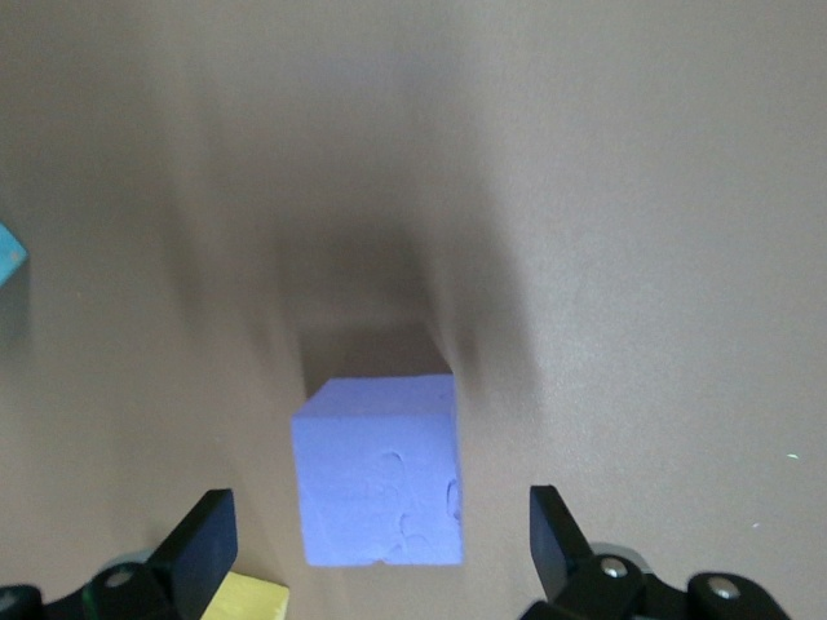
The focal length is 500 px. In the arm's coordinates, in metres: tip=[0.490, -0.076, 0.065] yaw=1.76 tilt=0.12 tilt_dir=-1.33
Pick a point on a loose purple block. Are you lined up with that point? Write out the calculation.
Loose purple block: pixel (380, 486)
Going straight down, the gripper lands at: (387, 482)
Error right in the image ~ -0.002 m
Error up in the image ~ -0.002 m
Image right, in the arm's axes = (cos(yaw), sin(yaw)) = (cos(1.76), sin(1.76)) = (-0.188, 0.982)
Image up, in the arm's axes = (-sin(yaw), cos(yaw)) = (-0.982, -0.188)
Move = error right * image right + error up * image up = -0.002 * (-0.188, 0.982) + (-0.002) * (-0.982, -0.188) = (0.002, -0.002) m
Target = tip + move = (0.490, -0.076) + (0.002, -0.002) = (0.492, -0.078) m
Length of the move = sqrt(0.002**2 + (-0.002)**2) = 0.003 m
Lined up (within 0.02 m)? 0.003 < 0.02, so yes
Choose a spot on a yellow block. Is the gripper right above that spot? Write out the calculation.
Yellow block: pixel (247, 601)
Going straight down, the gripper lands at: (387, 482)
Error right in the image ~ -0.075 m
Error up in the image ~ -0.081 m
Image right, in the arm's axes = (cos(yaw), sin(yaw)) = (cos(1.76), sin(1.76)) = (-0.188, 0.982)
Image up, in the arm's axes = (-sin(yaw), cos(yaw)) = (-0.982, -0.188)
Move = error right * image right + error up * image up = -0.075 * (-0.188, 0.982) + (-0.081) * (-0.982, -0.188) = (0.094, -0.058) m
Target = tip + move = (0.490, -0.076) + (0.094, -0.058) = (0.584, -0.134) m
Length of the move = sqrt(0.094**2 + (-0.058)**2) = 0.110 m
Lined up (within 0.02 m)? 0.110 >= 0.02, so no
